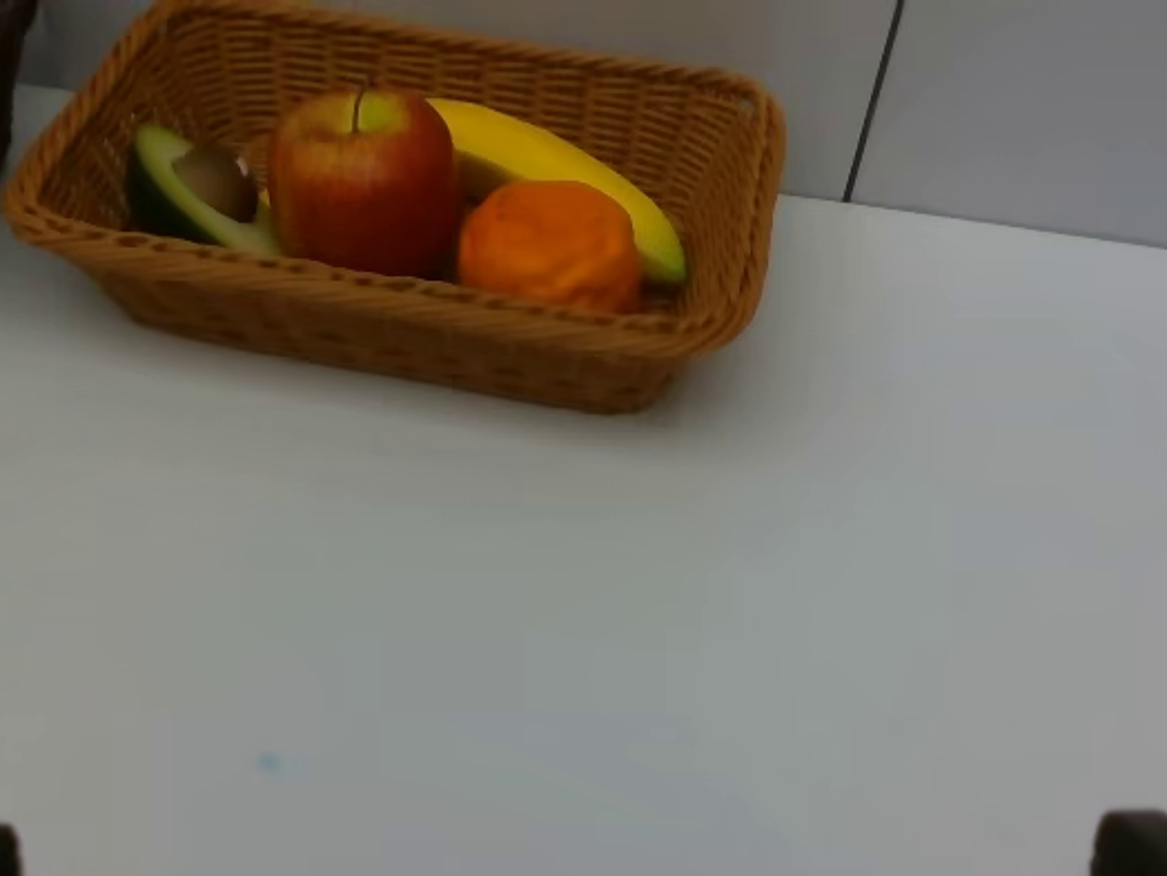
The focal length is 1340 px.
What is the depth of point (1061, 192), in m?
0.651
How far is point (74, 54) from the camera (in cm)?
67.4
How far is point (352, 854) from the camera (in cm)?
41.7
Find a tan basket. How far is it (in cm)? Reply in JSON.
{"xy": [393, 344], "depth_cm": 53.6}
